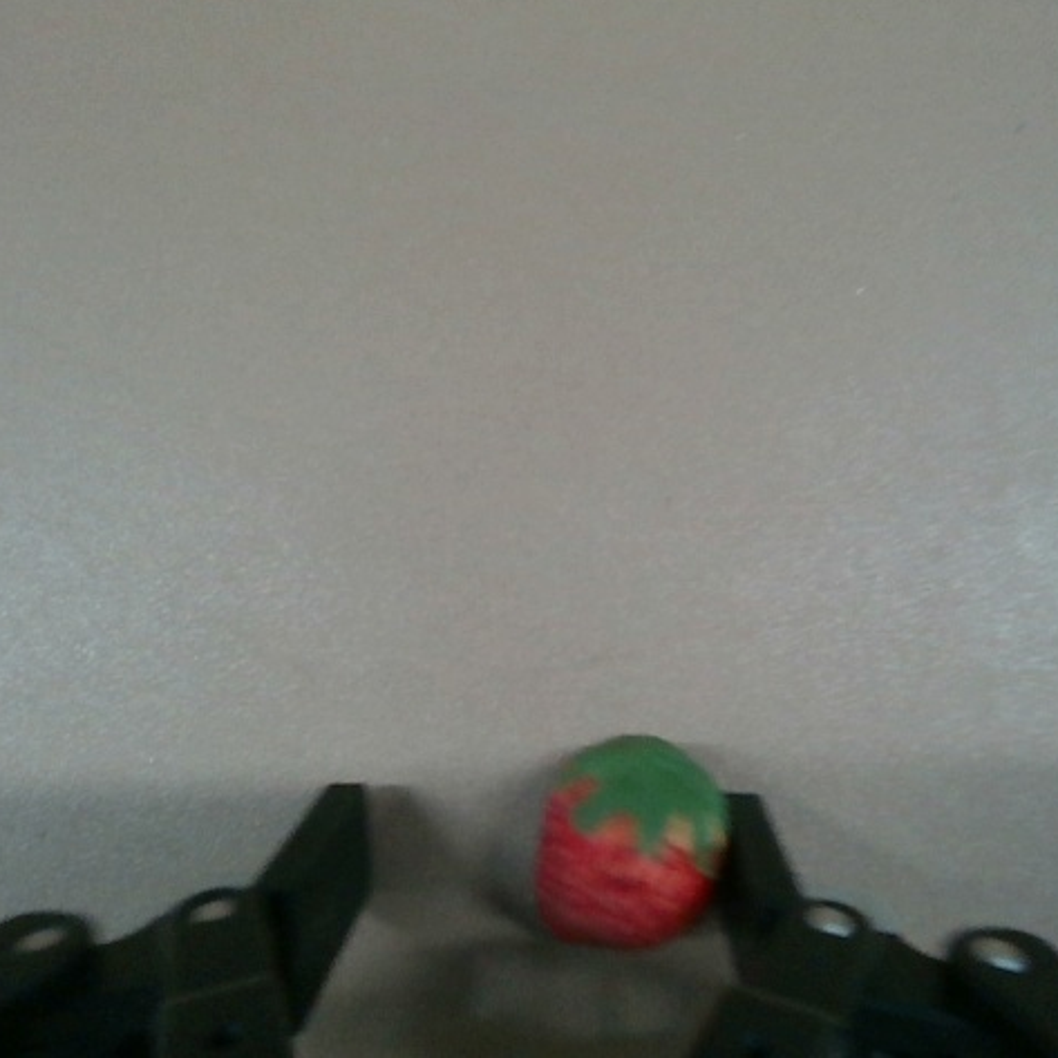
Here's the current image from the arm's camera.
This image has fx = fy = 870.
**Question:** Give your best guess for how wide the strawberry at column 636, row 817 is. (Unit: inches) No need to be exact.
**Answer:** It measures about 1 inch.

